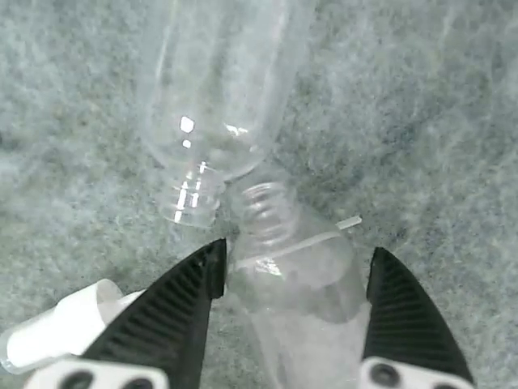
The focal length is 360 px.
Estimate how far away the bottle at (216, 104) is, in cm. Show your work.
Actual span ~ 5.0 cm
Endpoints: (139, 86), (280, 119)
Span in pixels = sqrt((280 - 139)**2 + (119 - 86)**2) = 145 px
Distance = focal length * actual span / span in pixels = 360 * 5.0 / 145 = 12.4 cm
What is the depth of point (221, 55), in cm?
12.3
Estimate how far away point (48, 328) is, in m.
0.131
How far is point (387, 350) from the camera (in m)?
0.084
